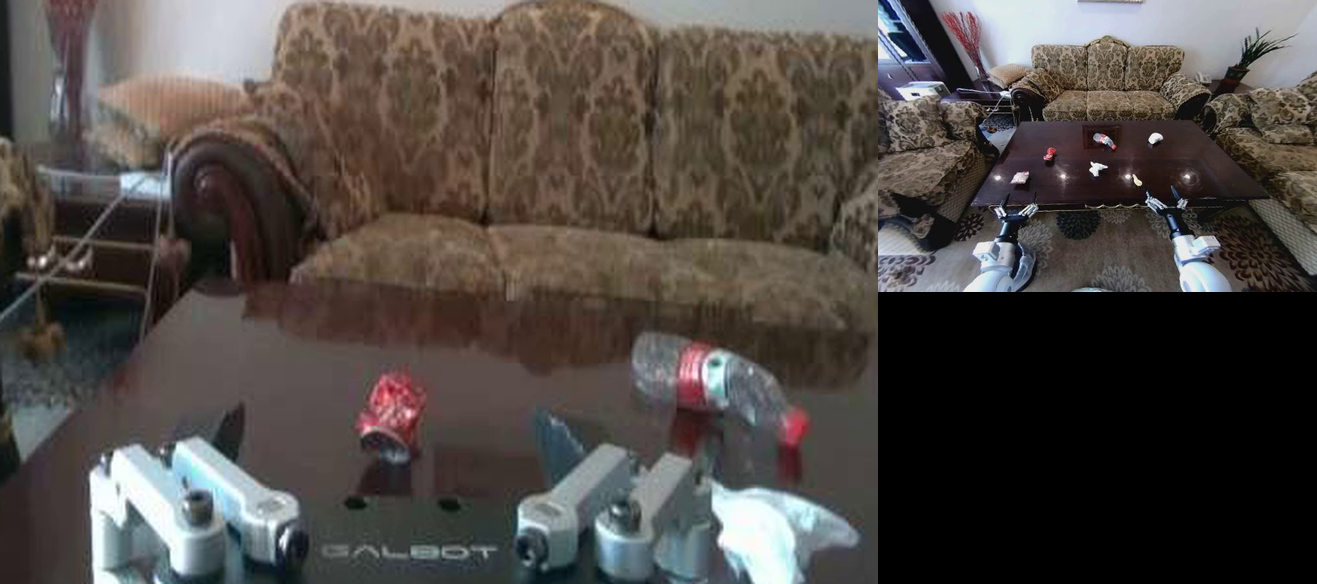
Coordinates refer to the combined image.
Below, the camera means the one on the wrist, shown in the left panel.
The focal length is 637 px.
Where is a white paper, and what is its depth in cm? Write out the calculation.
Location: (778, 540)
Opposite edges: (743, 575), (796, 497)
Apparent size = √((796 − 743)² + (575 − 497)²) = 94 px
Actual size ≈ 7.5 cm
Depth = focal length × actual size ÷ apparent size = 637 × 7.5 ÷ 94 = 50.8 cm
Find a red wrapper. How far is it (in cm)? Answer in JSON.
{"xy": [393, 409], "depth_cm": 66.3}
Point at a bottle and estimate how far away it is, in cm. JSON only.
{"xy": [711, 379], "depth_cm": 77.5}
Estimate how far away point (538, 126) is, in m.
2.12
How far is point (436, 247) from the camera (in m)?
1.69
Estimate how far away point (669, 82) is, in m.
2.09
